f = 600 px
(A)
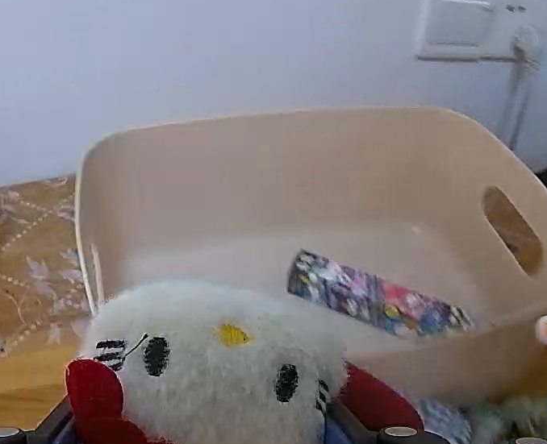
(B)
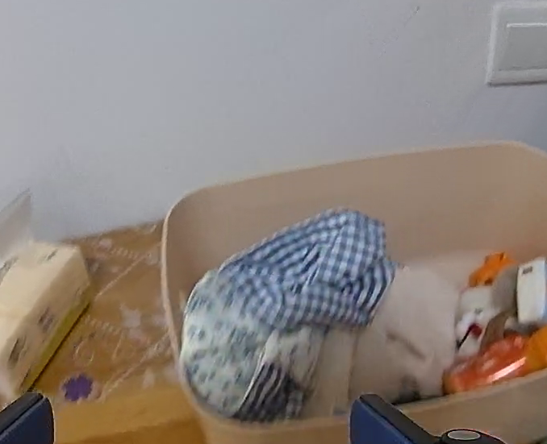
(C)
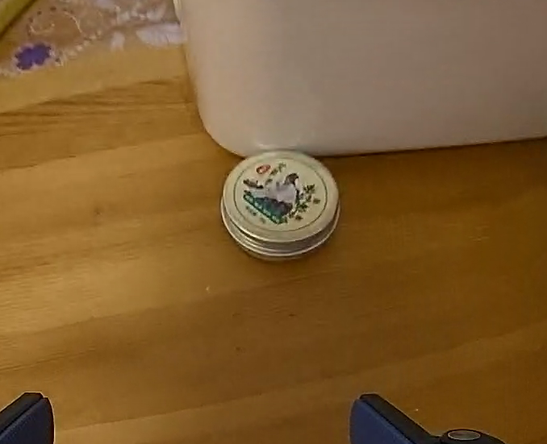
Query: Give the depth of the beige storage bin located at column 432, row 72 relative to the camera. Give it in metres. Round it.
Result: 0.25 metres or so.
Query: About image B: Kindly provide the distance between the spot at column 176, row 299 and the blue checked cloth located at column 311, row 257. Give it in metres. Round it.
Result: Just about 0.09 metres.
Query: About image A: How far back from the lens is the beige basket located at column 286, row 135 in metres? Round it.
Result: Around 0.43 metres.
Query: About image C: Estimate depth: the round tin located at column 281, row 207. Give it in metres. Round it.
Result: Its depth is about 0.27 metres.
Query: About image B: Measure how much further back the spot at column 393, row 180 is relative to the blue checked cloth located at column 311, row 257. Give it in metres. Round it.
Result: Depth difference is 0.12 metres.
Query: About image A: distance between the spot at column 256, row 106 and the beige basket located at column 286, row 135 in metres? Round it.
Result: Best guess: 0.15 metres.
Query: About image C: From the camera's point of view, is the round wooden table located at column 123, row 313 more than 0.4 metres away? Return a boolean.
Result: False
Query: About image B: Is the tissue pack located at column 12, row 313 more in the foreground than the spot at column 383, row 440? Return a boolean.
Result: False
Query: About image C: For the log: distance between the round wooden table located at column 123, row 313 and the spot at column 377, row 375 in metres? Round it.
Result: ~0.11 metres
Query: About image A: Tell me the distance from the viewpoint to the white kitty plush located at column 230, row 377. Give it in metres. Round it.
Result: Depth: 0.12 metres.
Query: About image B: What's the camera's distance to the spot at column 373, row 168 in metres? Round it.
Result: 0.44 metres from the camera.
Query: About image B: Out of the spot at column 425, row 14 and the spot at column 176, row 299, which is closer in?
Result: The spot at column 176, row 299 is closest.
